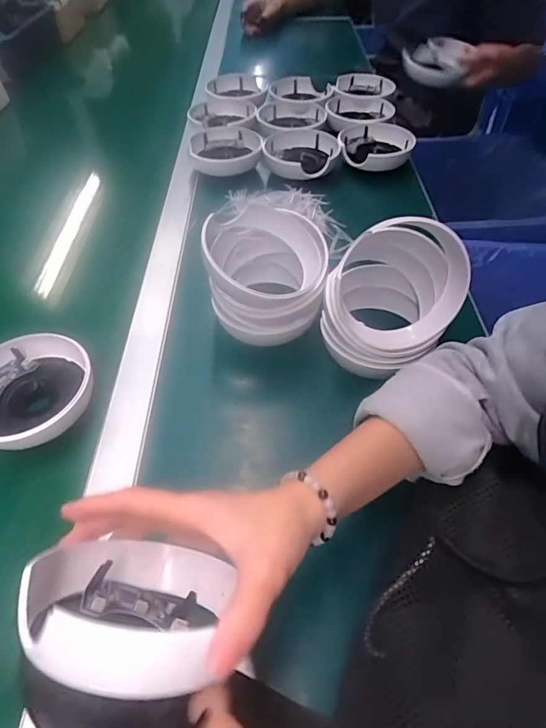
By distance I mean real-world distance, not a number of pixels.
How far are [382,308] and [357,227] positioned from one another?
174mm

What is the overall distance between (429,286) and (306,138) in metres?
0.400

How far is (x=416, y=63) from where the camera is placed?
857mm

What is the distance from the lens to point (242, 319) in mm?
448

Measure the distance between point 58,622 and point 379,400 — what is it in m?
0.227

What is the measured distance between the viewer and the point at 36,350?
1.458 ft

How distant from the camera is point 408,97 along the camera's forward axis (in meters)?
1.028

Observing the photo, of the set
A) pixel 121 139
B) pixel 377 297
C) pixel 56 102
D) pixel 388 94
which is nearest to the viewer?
pixel 377 297

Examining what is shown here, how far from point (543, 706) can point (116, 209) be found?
1695 millimetres

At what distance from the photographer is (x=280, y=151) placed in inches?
27.96

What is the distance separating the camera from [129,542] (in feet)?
0.932

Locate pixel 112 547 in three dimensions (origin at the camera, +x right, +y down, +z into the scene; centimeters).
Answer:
(-10.1, 11.6, 28.0)

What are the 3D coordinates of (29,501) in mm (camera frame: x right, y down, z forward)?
(-505, 285, 923)

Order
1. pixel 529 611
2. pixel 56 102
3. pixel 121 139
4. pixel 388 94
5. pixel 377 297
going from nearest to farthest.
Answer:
pixel 529 611 → pixel 377 297 → pixel 388 94 → pixel 56 102 → pixel 121 139

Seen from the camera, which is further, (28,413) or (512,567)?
(28,413)

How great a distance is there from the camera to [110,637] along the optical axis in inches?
7.02

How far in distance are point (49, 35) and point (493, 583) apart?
1.534 meters

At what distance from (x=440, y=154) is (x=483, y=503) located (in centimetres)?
101.2

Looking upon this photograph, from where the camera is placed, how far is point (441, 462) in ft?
1.002

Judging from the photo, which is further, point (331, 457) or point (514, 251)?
point (514, 251)

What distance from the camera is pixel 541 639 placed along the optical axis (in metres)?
0.246

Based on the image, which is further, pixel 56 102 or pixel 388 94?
pixel 56 102

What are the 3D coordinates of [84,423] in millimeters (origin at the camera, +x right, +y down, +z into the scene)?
(-442, 140, 1041)
